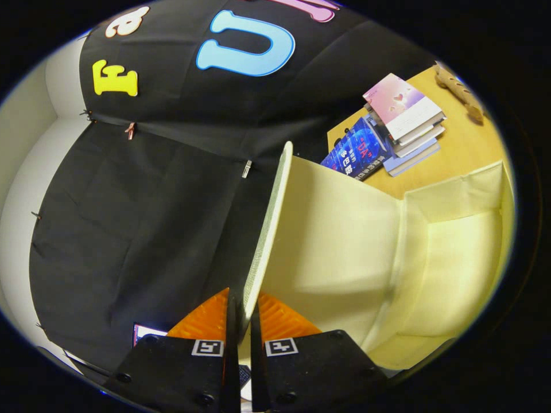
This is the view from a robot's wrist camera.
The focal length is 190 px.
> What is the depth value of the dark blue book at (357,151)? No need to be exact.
about 19 inches
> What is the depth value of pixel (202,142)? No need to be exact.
about 33 inches
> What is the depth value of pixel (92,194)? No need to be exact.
about 22 inches
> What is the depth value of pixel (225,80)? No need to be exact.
about 21 inches
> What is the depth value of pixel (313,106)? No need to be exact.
about 26 inches
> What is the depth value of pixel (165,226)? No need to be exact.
about 28 inches
